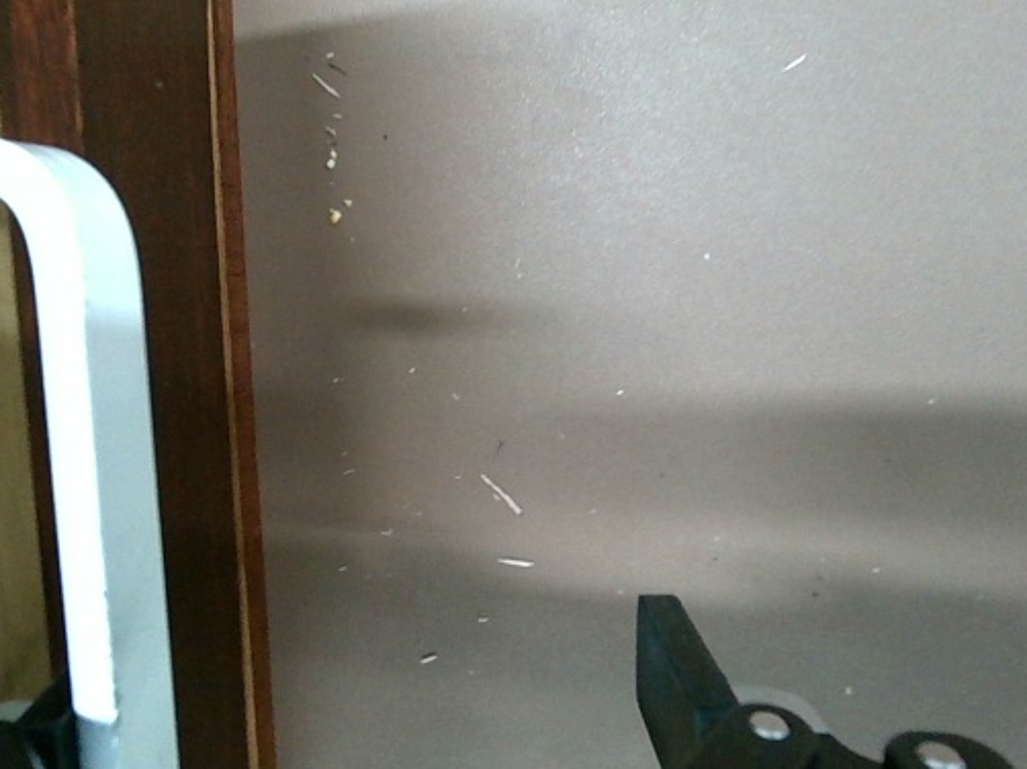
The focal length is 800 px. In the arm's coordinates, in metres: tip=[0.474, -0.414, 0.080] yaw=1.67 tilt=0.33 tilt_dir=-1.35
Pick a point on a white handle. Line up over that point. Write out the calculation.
White handle: pixel (95, 440)
Going straight down, the gripper lands at: (518, 485)
Offset right in the image ~ -0.015 m
Offset up in the image ~ 0.056 m
Image right, in the arm's axes = (cos(yaw), sin(yaw)) = (cos(1.67), sin(1.67)) = (-0.099, 0.995)
Image up, in the arm's axes = (-sin(yaw), cos(yaw)) = (-0.995, -0.099)
Move = offset right * image right + offset up * image up = -0.015 * (-0.099, 0.995) + 0.056 * (-0.995, -0.099) = (-0.054, -0.020) m
New position = tip + move = (0.474, -0.414) + (-0.054, -0.020) = (0.420, -0.434) m
Distance to move = sqrt((-0.054)**2 + (-0.020)**2) = 0.058 m
Lined up before the move (within 0.02 m)? 0.058 >= 0.02, so no
